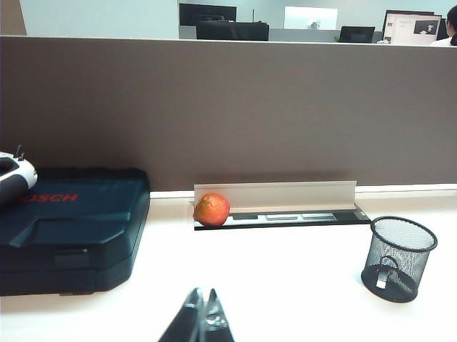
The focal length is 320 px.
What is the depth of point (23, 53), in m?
0.584
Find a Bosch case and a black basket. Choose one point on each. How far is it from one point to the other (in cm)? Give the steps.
Bosch case: pixel (70, 234), depth ≈ 46.4 cm
Black basket: pixel (390, 274), depth ≈ 47.5 cm
Difference in the image plane ≈ 46.6 cm
Depth difference = 47.5 - 46.4 = 1.1 cm
Total distance = √(difference in the image plane² + depth difference²) = √(46.6² + 1.1²) = 46.6 cm
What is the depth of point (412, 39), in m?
4.202
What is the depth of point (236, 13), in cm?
433.7
